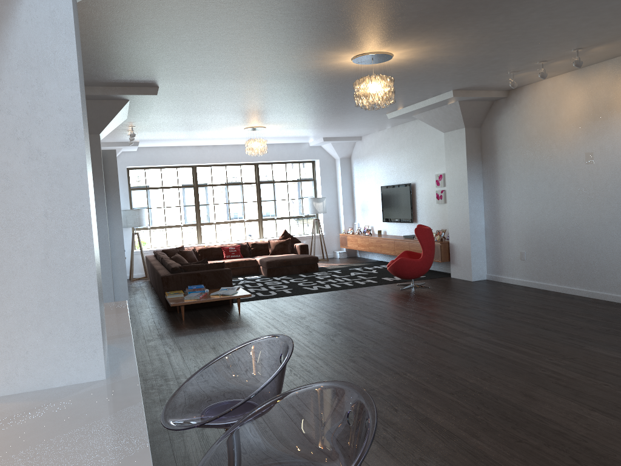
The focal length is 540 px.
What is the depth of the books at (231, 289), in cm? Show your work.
Endpoints: (220, 289), (239, 288)
Actual span ≈ 29.5 cm
Span in pixels = √((239 - 220)² + (289 - 288)²) = 19 px
Distance = focal length × actual span / span in pixels = 540 × 29.5 / 19 = 838.4 cm
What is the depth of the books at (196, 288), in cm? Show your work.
Endpoints: (185, 290), (206, 289)
Actual span ≈ 30.7 cm
Span in pixels = √((206 - 185)² + (290 - 289)²) = 21 px
Distance = focal length × actual span / span in pixels = 540 × 30.7 / 21 = 789.4 cm
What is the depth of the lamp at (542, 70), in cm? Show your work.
Endpoints: (540, 61), (544, 79)
Actual span ≈ 22.3 cm
Span in pixels = √((544 - 540)² + (79 - 61)²) = 18 px
Distance = focal length × actual span / span in pixels = 540 × 22.3 / 18 = 669.0 cm
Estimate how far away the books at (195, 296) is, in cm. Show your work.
Endpoints: (184, 296), (205, 295)
Actual span ≈ 29.3 cm
Span in pixels = √((205 - 184)² + (296 - 295)²) = 21 px
Distance = focal length × actual span / span in pixels = 540 × 29.3 / 21 = 753.4 cm
